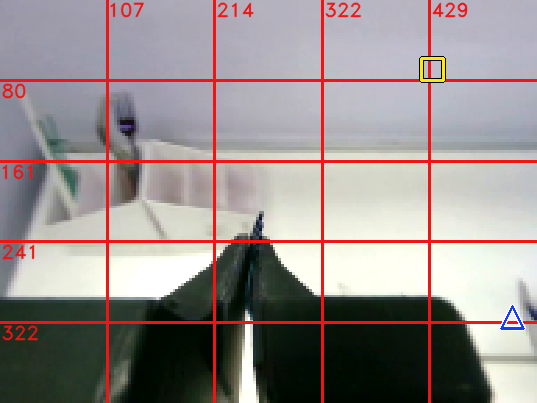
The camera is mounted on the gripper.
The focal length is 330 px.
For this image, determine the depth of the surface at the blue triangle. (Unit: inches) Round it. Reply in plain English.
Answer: About 19 in.
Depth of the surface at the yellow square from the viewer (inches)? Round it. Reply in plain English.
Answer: Depth: 19 in.
